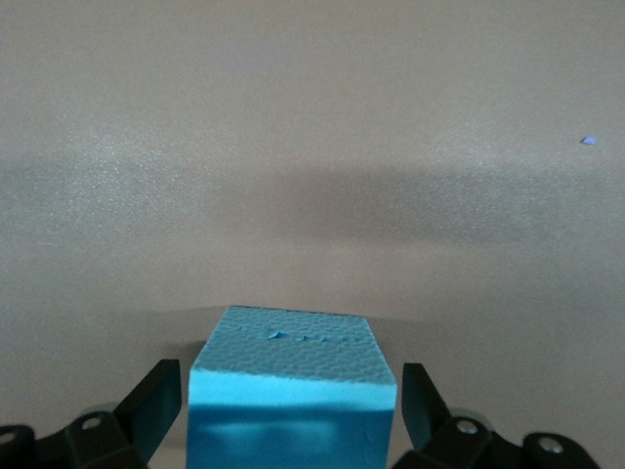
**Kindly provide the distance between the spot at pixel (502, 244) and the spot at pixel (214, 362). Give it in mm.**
129 millimeters

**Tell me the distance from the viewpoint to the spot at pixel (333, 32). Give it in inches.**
5.9 inches

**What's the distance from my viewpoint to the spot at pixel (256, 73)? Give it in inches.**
6.0 inches

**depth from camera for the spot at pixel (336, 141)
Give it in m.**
0.157 meters

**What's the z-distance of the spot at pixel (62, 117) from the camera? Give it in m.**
0.150 meters

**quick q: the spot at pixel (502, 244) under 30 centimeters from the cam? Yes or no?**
yes

